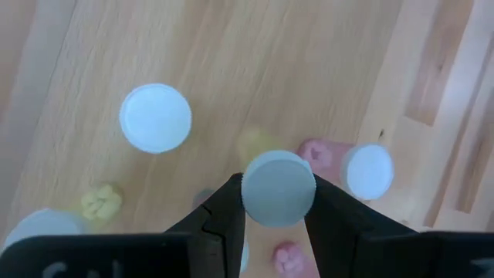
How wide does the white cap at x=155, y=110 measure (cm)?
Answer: 2.5 centimetres
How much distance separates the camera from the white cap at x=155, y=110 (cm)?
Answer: 9.4 centimetres
